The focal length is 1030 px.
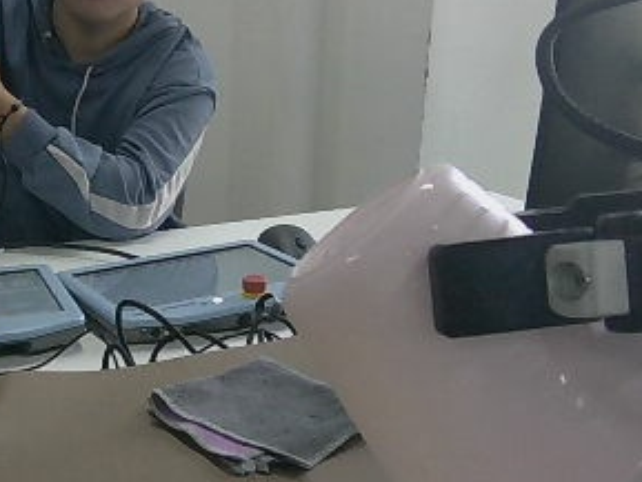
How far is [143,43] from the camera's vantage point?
1.585 meters

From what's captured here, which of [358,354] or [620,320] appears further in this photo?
[358,354]

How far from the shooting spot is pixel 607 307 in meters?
0.231

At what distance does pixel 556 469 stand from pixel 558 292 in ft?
0.144

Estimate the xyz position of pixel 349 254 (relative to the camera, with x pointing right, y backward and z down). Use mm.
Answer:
(7, -259, 3)

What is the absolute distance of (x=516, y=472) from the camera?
0.250m

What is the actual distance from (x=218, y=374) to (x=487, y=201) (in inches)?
21.92

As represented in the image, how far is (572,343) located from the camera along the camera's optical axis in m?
0.252

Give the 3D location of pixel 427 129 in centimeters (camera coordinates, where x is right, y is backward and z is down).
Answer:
(24.8, -250.9, -26.2)

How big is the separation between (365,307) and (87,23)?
1.374m

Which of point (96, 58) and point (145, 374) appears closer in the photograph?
point (145, 374)

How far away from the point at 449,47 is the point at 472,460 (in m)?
2.308

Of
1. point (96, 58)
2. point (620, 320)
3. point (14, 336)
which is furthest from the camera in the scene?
point (96, 58)

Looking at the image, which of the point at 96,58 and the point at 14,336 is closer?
the point at 14,336

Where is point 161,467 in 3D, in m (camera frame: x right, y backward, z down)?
(-0.102, -0.651, 0.145)

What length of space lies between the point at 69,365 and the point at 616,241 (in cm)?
88.7

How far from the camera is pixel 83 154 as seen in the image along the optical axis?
139.2 centimetres

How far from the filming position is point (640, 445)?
24.9 centimetres

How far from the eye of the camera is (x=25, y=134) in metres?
1.340

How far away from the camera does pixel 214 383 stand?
75.8cm

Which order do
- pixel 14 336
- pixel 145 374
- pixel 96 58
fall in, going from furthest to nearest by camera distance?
pixel 96 58
pixel 14 336
pixel 145 374

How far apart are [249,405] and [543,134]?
45.1cm

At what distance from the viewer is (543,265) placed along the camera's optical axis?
0.784 feet
